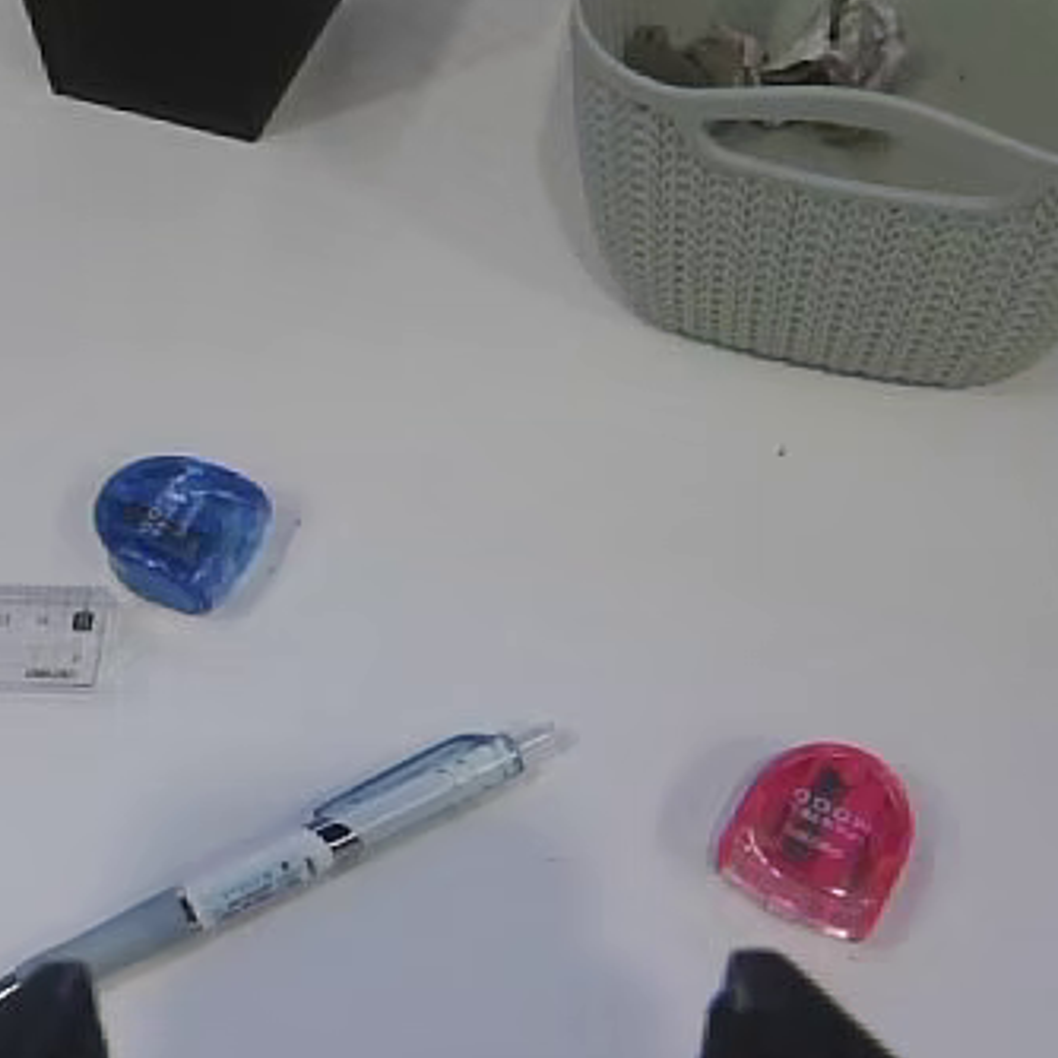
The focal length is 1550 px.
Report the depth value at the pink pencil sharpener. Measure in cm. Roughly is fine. 34
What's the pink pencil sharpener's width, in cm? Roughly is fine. 4
